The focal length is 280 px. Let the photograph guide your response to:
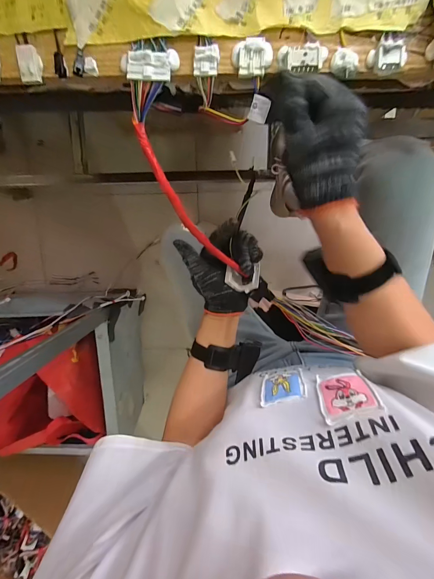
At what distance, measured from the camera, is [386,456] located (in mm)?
200

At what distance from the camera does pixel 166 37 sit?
25.3 centimetres

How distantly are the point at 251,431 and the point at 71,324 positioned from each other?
0.498 meters

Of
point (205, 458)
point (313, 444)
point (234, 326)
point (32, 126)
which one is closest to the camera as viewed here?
point (313, 444)

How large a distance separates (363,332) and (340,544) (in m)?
0.209

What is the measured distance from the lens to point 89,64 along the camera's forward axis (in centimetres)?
25.9

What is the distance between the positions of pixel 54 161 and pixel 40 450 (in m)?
0.997

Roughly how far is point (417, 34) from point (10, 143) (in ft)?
4.026

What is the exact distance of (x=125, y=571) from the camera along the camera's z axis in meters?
0.194

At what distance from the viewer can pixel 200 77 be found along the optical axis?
256 millimetres

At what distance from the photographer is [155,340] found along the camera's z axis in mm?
1183

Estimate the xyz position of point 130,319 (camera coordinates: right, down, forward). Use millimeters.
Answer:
(-280, 98, 923)

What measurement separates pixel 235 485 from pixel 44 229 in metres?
1.173

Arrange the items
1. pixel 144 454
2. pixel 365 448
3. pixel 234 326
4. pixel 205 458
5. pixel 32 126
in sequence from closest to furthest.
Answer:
pixel 365 448
pixel 205 458
pixel 144 454
pixel 234 326
pixel 32 126

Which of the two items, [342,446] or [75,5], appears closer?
[342,446]

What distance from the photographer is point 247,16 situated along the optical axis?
0.252m

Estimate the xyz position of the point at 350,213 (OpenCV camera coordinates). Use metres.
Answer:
(0.124, -0.071, 0.265)

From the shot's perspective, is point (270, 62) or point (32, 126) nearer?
point (270, 62)

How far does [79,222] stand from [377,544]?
1.211 m

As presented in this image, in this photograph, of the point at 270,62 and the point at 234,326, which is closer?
the point at 270,62

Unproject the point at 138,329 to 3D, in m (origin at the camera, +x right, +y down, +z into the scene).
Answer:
(-0.290, 0.146, 1.046)

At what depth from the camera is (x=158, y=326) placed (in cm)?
117.5

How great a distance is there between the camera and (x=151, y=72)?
0.254 metres
